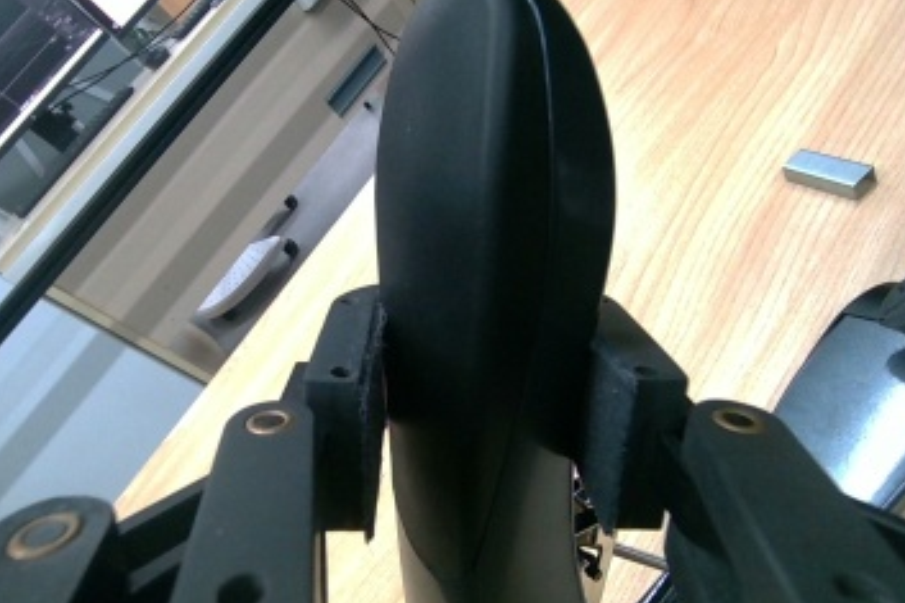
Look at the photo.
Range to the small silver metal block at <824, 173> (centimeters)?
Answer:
25.7cm
